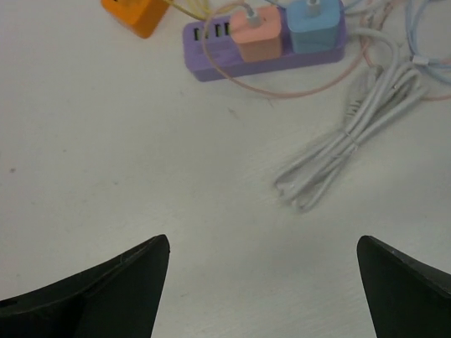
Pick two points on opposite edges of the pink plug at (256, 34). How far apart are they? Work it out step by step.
Real size ≈ 4.2 cm
Edge pixels: (232, 38), (282, 30)
Size in the image = √((282 − 232)² + (38 − 30)²) = 51 px
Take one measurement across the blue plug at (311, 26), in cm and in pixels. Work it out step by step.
Real size ≈ 4.2 cm
Edge pixels: (288, 26), (339, 26)
Size in the image = 339 − 288 = 51 px
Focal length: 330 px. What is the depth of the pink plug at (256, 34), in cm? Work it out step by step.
Distance from the camera = focal length × real size / size in the image = 330 × 4.2 / 51 = 27.2 cm
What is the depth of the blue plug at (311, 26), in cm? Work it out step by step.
Distance from the camera = focal length × real size / size in the image = 330 × 4.2 / 51 = 27.2 cm
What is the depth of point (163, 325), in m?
0.369
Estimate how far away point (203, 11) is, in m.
0.356
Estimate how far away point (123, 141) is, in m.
0.372
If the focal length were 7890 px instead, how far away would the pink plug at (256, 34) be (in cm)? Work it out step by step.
Distance from the camera = focal length × real size / size in the image = 7890 × 4.2 / 51 = 649.8 cm
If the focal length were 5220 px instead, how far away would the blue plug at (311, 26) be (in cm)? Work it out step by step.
Distance from the camera = focal length × real size / size in the image = 5220 × 4.2 / 51 = 429.9 cm
